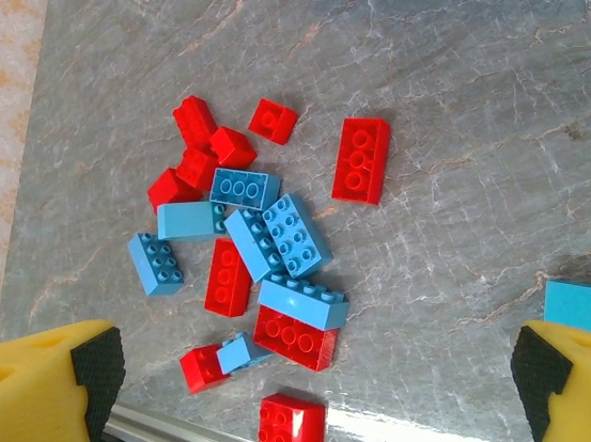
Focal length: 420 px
Input: A scan reads the image's pixels row by row starting from the bottom. Which does it reach first, the light blue six-stud lego at [250, 190] or the light blue brick at [309, 303]?
Output: The light blue brick
Input: Which of the light blue brick at [309, 303] or the light blue six-stud lego at [250, 190] would a wiper moving upward from the image's bottom border reach sooner?
Output: The light blue brick
